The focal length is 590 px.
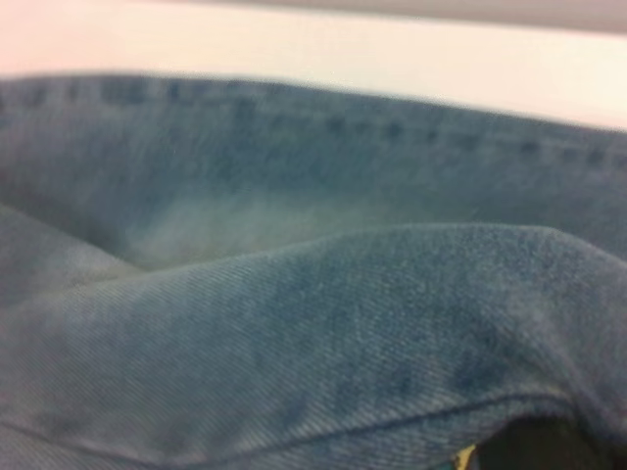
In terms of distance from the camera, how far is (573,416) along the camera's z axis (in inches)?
4.53

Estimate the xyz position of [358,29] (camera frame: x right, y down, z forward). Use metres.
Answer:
(0.029, -0.122, 0.345)

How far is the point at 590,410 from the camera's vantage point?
0.111 m

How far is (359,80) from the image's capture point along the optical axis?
1.071 ft

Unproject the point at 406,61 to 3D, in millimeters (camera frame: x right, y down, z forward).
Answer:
(54, -99, 328)

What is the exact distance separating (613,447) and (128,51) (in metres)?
0.343

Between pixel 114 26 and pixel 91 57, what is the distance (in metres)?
0.028

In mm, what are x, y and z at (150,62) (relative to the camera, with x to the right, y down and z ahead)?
(-93, -106, 356)

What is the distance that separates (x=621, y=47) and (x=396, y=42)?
0.379 feet

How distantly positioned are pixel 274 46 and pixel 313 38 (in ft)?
0.076

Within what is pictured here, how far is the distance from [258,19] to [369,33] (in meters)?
0.070

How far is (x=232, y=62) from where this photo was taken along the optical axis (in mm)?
348

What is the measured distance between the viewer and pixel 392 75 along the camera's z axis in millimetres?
324

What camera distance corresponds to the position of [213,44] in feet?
1.174

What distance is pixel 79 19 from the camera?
389 mm

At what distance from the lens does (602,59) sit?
307 mm

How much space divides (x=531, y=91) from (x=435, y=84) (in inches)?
1.88

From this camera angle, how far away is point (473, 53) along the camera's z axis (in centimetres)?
32.3
